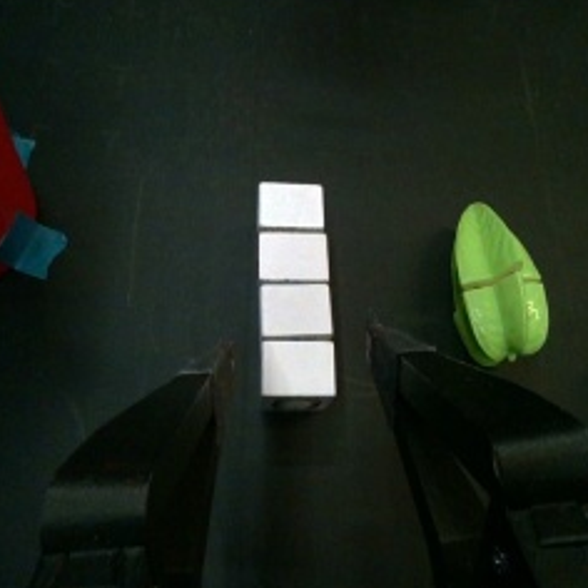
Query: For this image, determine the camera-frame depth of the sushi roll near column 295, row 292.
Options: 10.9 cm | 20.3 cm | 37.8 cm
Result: 20.3 cm
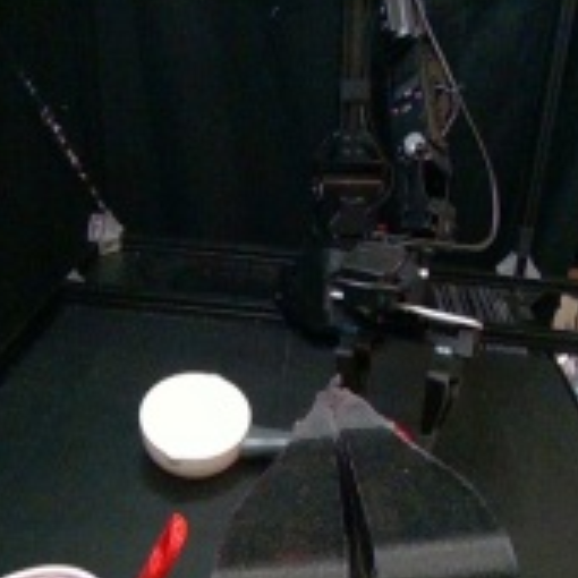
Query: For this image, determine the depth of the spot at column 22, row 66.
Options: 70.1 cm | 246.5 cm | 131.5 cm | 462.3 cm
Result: 70.1 cm
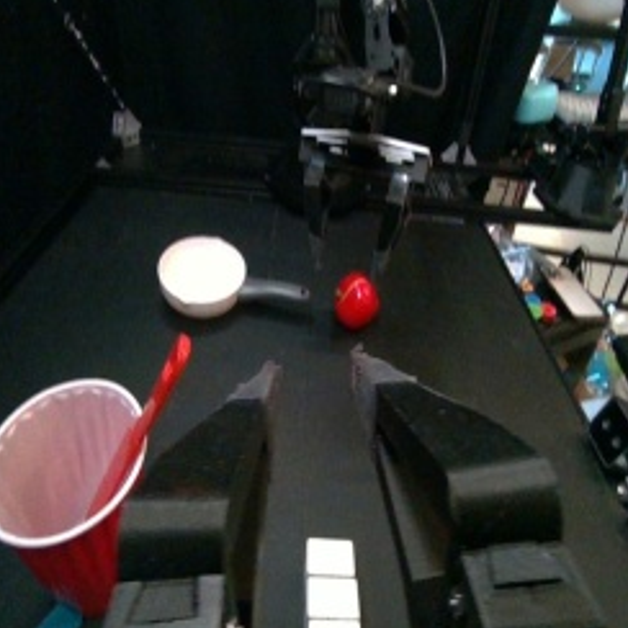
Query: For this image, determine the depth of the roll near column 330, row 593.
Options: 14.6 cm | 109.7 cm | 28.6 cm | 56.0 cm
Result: 28.6 cm
